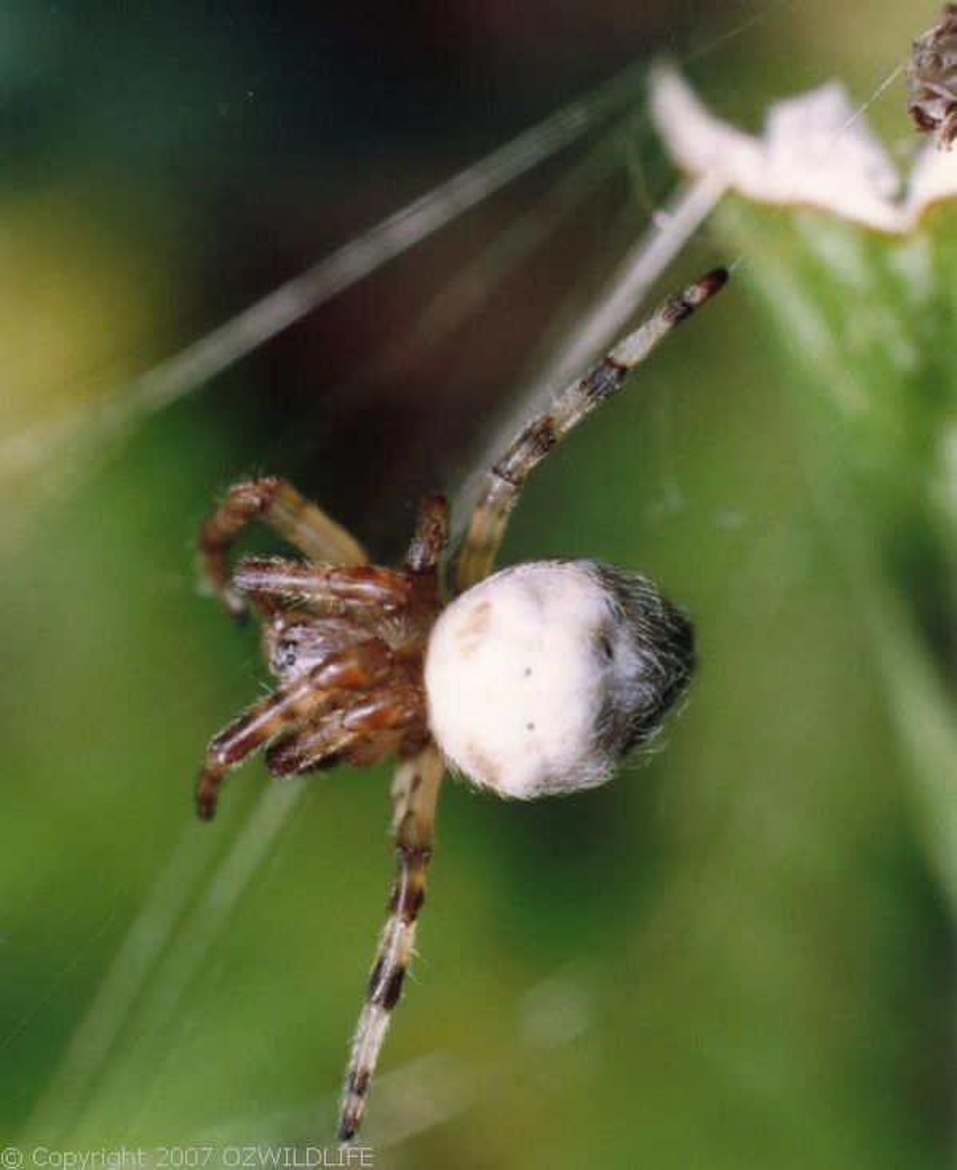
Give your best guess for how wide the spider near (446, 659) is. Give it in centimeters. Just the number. 0.7
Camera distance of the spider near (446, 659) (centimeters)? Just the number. 3.3
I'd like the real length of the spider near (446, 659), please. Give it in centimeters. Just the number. 1.5
